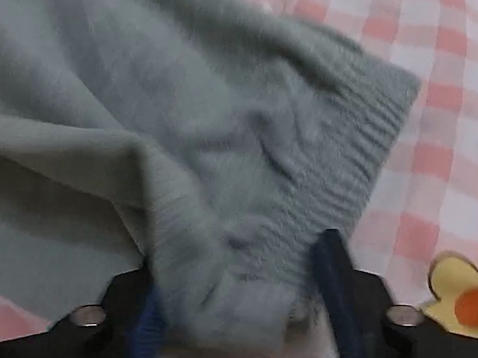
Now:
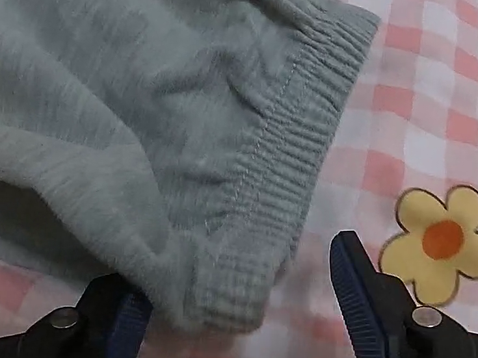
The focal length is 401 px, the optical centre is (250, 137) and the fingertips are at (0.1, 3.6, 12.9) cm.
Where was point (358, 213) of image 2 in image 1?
[390, 278]
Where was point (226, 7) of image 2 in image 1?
[265, 65]
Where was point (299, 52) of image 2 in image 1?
[335, 118]
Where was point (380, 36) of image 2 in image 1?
[421, 95]
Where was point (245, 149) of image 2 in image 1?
[274, 215]
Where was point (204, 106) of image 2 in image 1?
[237, 167]
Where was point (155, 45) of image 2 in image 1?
[191, 99]
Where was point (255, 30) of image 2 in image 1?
[292, 91]
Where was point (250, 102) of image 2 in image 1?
[282, 168]
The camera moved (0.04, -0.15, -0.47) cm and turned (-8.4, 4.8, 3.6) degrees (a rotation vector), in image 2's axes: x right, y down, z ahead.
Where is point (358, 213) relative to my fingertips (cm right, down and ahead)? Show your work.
Same point in image 1: (390, 278)
Lens distortion: too large to triangulate
Depth ≈ 14.2 cm
Right of the camera ≈ 4.0 cm
Down from the camera ≈ 2.8 cm
Offset = (right, down, depth) - fingertips = (4.0, 2.8, 14.2) - (0.1, 3.6, 12.9) = (3.9, -0.8, 1.3) cm
Is that point where the fingertips would close? maybe
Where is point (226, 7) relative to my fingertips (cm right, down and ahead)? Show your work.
Same point in image 1: (265, 65)
Lens distortion: too large to triangulate
Depth ≈ 14.9 cm
Right of the camera ≈ -0.9 cm
Down from the camera ≈ -5.0 cm
Offset = (right, down, depth) - fingertips = (-0.9, -5.0, 14.9) - (0.1, 3.6, 12.9) = (-1.0, -8.6, 2.0) cm
Is that point where the fingertips would close? no
